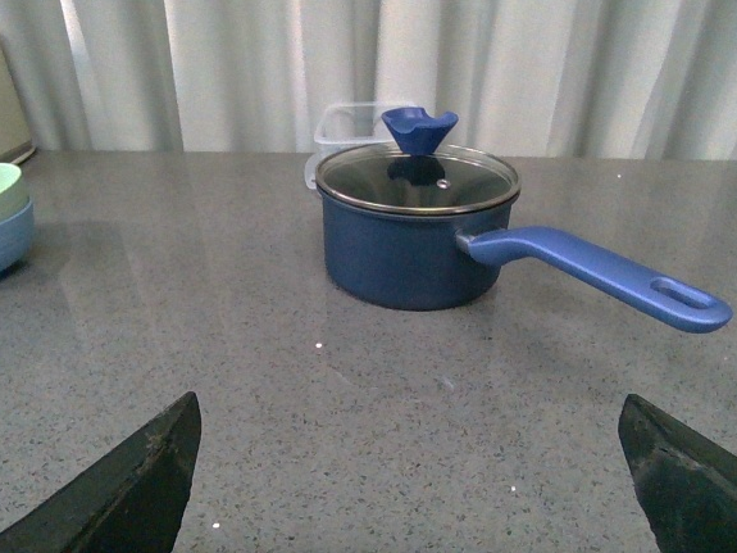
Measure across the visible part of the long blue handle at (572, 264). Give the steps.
Actual size ≈ 15.7 cm
Opposite edges: (480, 233), (731, 317)
Apparent size = sqrt((731 - 480)^2 + (317 - 233)^2) = 265 px
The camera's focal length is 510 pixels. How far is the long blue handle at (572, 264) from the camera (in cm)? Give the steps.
Depth = focal length * actual size / apparent size = 510 * 15.7 / 265 = 30.2 cm
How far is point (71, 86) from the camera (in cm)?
78.3
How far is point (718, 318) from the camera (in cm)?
23.6
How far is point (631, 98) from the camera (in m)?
0.752
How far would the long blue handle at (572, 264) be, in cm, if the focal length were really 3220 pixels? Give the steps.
Depth = focal length * actual size / apparent size = 3220 * 15.7 / 265 = 190.8 cm
